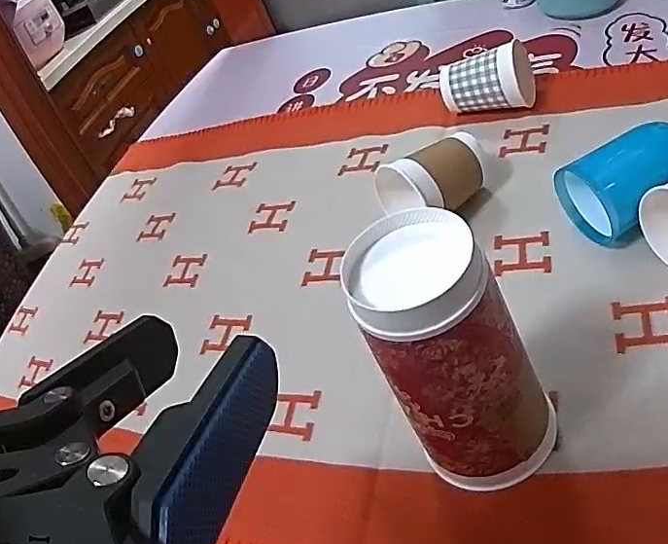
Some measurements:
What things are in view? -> Paper cups, a blue cup, a patterned cloth, a gripper, wooden cabinets
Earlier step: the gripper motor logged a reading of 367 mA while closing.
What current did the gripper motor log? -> The gripper motor logged 367 mA while closing.
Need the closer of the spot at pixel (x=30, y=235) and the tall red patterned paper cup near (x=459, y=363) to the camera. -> tall red patterned paper cup near (x=459, y=363)
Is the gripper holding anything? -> No, the gripper's jaws are empty.
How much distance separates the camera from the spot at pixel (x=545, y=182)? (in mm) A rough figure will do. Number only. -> 512
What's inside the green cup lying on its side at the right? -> The cup lying at the right is blue, not green, and its inside looks white.
